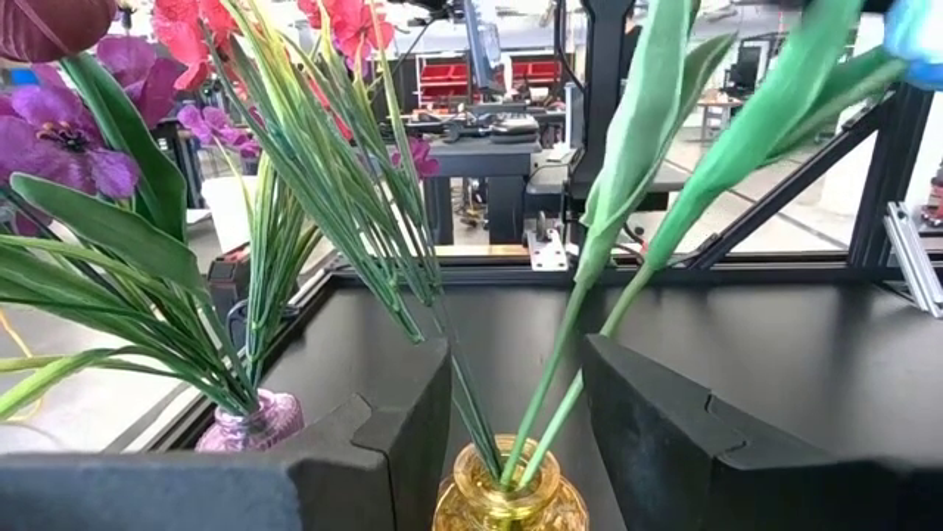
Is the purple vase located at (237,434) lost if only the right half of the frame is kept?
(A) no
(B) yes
(B) yes
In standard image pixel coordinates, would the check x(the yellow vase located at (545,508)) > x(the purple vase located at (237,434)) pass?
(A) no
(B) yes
(B) yes
